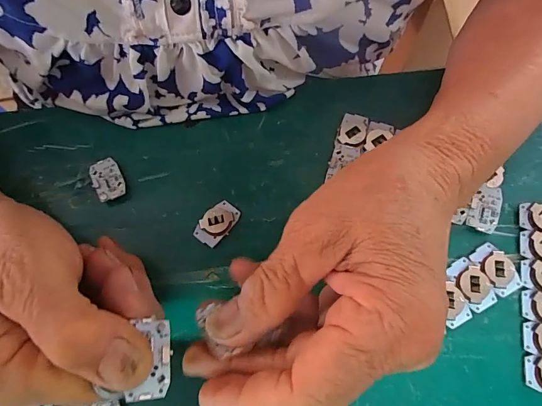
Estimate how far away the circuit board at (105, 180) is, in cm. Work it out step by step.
Endpoints: (98, 160), (115, 199)
Real span ≈ 2.8 cm
Apparent span = √((115 − 98)² + (199 − 160)²) = 43 px
Focal length ≈ 370 px
Depth = focal length × real span ÷ apparent span = 370 × 2.8 ÷ 43 = 24.1 cm
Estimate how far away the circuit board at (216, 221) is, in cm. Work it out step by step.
Endpoints: (231, 203), (201, 242)
Real span ≈ 3.1 cm
Apparent span = √((231 − 201)² + (242 − 203)²) = 49 px
Depth = focal length × real span ÷ apparent span = 370 × 3.1 ÷ 49 = 23.4 cm
